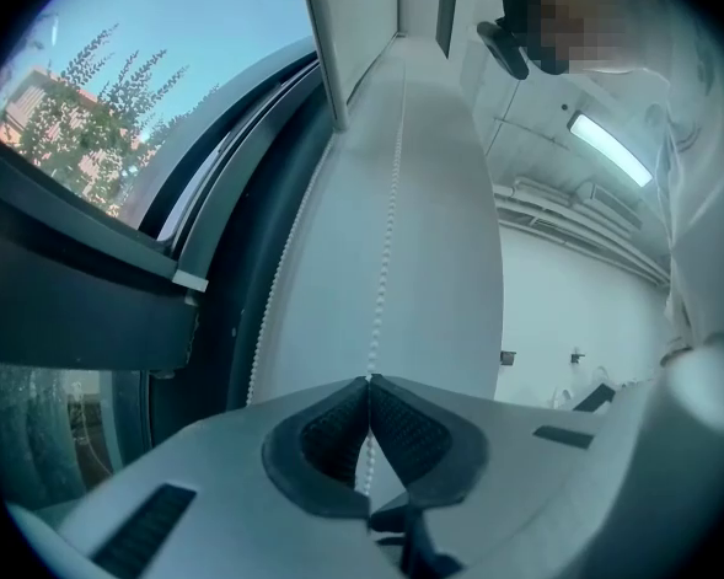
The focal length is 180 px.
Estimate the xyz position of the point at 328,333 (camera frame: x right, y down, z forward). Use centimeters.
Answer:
(-3.0, 4.0, 16.4)

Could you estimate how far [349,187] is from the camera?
0.20 m

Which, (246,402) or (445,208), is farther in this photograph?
(445,208)

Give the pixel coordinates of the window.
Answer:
[85,118]

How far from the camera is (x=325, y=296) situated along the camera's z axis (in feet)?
0.57

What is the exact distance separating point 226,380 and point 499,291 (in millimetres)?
258

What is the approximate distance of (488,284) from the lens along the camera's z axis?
15.6 centimetres

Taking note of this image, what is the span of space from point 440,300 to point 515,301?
6.614 ft

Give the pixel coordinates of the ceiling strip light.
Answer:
(607, 150)

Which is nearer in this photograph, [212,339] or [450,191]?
[212,339]

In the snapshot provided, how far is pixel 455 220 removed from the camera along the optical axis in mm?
175

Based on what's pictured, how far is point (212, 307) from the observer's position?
141 millimetres

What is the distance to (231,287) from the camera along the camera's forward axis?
0.475 ft

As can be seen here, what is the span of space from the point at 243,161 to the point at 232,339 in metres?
0.17

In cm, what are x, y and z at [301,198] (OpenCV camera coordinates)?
(-7.0, -10.6, 19.8)

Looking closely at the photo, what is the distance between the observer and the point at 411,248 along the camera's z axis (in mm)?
174

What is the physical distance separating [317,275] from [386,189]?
0.12 meters

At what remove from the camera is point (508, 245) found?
168.1 centimetres

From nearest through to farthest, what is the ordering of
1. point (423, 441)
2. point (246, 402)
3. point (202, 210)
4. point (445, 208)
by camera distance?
point (423, 441), point (202, 210), point (246, 402), point (445, 208)
